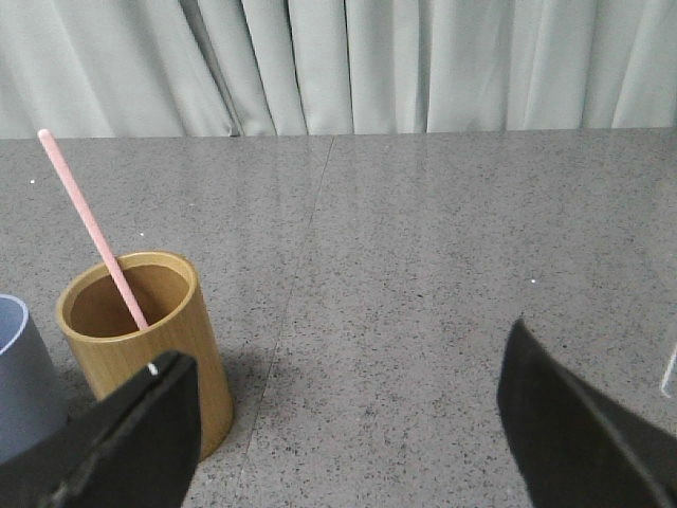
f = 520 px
The camera is separated from the thin pale pink chopstick at (x=97, y=234) by 0.33 m.
To center on the thin pale pink chopstick at (x=97, y=234), the arm must translate left.
